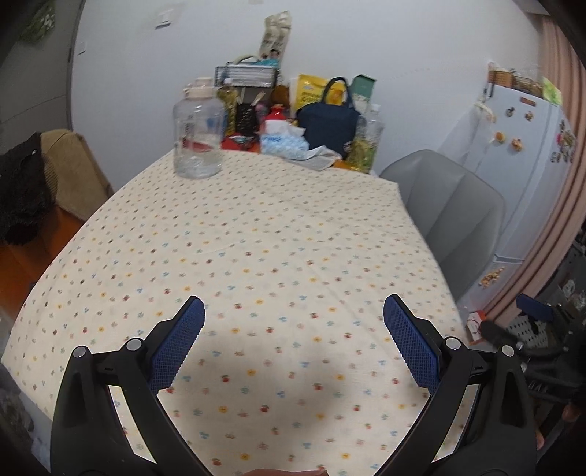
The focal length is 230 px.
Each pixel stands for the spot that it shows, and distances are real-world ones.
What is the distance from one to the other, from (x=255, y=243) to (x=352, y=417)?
0.865ft

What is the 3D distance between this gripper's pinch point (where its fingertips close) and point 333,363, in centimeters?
13.2

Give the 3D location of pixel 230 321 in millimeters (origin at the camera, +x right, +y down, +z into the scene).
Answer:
(-67, 94, 226)

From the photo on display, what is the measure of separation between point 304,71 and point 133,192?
0.887m

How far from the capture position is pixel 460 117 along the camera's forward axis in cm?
87.5

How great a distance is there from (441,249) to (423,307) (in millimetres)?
428

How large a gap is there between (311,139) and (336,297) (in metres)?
0.585

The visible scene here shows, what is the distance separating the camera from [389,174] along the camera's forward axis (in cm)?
69.9

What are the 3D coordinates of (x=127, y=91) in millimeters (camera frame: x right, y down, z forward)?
(-929, -803, 809)

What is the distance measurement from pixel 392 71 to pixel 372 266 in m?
1.016

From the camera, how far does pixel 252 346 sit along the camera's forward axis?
208mm

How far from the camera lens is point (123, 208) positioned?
1.105ft

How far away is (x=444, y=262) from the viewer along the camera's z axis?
1.909 feet

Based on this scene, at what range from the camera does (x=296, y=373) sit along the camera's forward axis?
0.192m

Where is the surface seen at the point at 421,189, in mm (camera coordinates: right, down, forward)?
(436, -153, 666)

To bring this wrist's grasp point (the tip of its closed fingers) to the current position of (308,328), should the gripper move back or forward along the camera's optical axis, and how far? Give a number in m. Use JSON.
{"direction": "forward", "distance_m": 0.106}

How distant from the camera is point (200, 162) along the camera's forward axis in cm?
44.9

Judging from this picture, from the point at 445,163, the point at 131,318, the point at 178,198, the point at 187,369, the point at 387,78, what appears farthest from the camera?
the point at 387,78

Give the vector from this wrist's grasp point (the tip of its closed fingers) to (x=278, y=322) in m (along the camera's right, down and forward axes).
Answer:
(-0.016, 0.063, 0.107)

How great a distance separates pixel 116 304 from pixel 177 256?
110 millimetres

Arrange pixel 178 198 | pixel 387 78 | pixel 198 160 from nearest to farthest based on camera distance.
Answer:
1. pixel 178 198
2. pixel 198 160
3. pixel 387 78

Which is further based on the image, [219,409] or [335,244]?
[335,244]

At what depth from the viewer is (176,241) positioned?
30.4 cm

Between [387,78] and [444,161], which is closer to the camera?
[444,161]

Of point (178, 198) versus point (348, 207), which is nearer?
point (178, 198)

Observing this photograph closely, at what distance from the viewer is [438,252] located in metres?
0.611

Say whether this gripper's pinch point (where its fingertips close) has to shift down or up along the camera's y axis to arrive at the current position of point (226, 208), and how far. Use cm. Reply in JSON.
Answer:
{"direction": "up", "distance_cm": 8.1}
